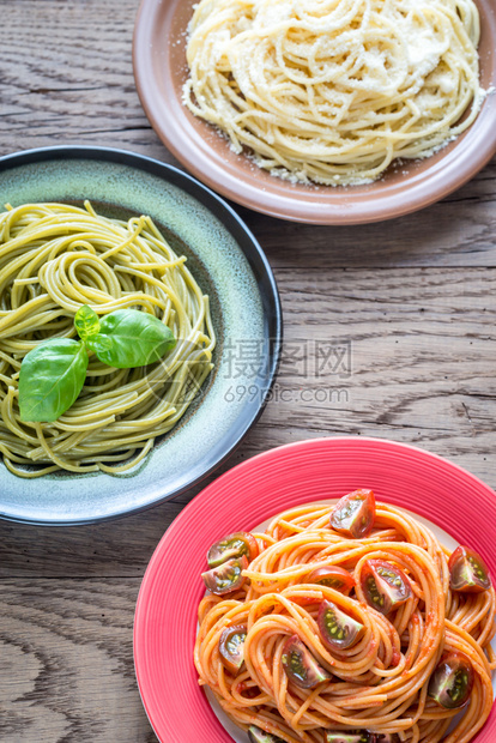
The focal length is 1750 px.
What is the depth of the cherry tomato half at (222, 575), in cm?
112.2
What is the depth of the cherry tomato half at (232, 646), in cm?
111.0
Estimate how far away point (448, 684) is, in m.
1.090
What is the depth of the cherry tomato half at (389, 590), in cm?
109.8
